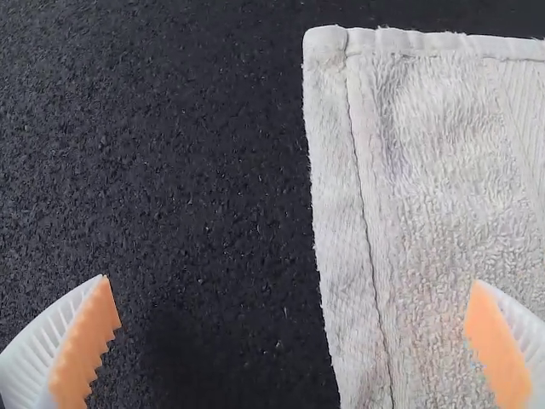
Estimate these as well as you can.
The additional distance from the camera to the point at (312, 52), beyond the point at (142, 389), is 2.8cm.
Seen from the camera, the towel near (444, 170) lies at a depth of 12.6cm.
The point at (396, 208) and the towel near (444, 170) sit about 1.8cm from each other.
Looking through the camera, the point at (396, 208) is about 12.3cm away.
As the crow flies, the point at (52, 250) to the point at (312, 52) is 10.1cm.
